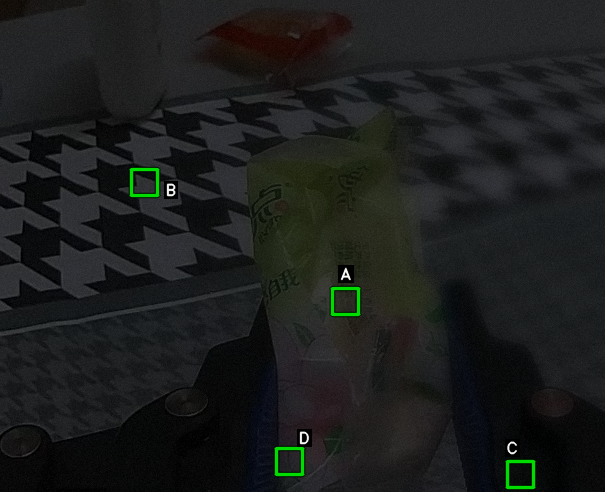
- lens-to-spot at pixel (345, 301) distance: 4.3 inches
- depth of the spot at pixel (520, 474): 2.8 inches
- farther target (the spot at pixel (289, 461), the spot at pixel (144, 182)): The spot at pixel (144, 182)
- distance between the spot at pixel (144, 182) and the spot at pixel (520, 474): 8.2 inches
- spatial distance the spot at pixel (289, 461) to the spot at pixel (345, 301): 1.3 inches
